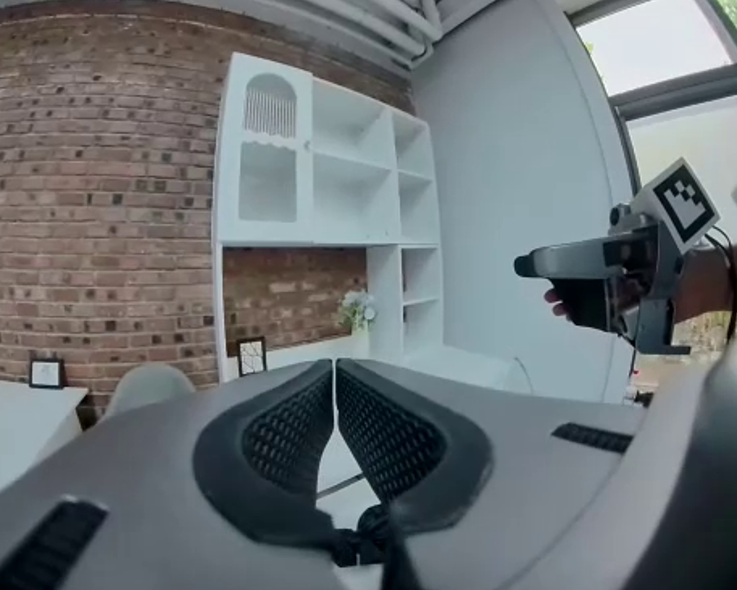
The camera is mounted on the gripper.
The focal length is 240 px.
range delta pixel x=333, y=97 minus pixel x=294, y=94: 6.4 in
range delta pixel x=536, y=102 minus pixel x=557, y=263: 28.4 in
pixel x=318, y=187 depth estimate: 38.7 in
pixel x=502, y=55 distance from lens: 36.2 in
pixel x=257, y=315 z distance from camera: 37.6 in
